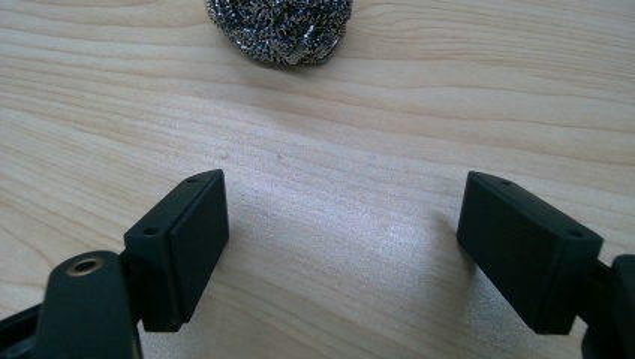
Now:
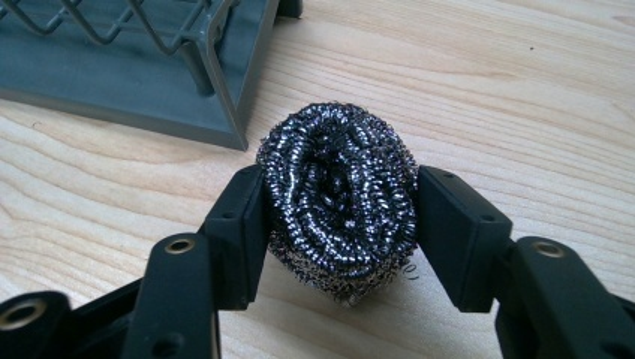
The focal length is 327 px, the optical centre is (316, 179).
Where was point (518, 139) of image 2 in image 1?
out of view
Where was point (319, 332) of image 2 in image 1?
[274, 102]
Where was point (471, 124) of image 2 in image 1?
out of view
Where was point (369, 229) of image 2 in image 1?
out of view
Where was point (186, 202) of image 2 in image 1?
[144, 31]
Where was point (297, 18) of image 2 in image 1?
out of view
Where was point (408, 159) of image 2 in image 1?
out of view
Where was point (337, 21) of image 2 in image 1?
out of view
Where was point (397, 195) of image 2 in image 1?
out of view
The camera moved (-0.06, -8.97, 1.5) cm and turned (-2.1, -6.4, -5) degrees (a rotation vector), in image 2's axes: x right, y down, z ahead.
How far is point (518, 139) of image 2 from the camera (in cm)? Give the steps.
In image 1: out of view, so can't triangulate
Depth by eye: about 14.3 cm
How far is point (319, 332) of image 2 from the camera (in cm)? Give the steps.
In image 1: (274, 102)
Lens distortion: small
With the camera's turn undone = (274, 102) rotated by (2.1, 6.4, 5) degrees = (318, 88)
Shift in y = 88 - 332 = -244 px
Pixels from centre = 88 - 179 = -91 px
Depth = (focal length * move down - pixels from centre * move ahead) / shift = (327 * (-8.97) - (-91) * 1.5) / (-244) = (-2933.19 - (-136.5)) / (-244) = -2796.69 / (-244) = 11.5 cm
